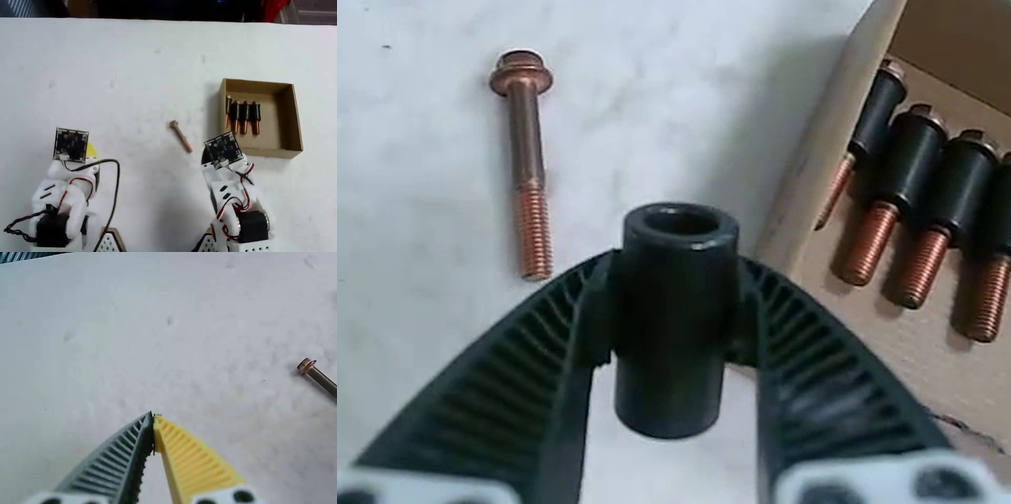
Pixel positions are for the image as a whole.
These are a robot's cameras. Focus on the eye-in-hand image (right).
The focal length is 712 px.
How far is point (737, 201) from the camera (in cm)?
24.2
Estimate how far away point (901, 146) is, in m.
0.252
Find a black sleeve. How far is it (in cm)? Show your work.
Position in the image: (679, 340)
Edges: (664, 438), (685, 205)
Size in the image = √((685 − 664)² + (438 − 205)²) = 234 px
Real size ≈ 4.2 cm
Distance = focal length × real size / size in the image = 712 × 4.2 / 234 = 12.8 cm
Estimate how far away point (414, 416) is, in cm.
8.8
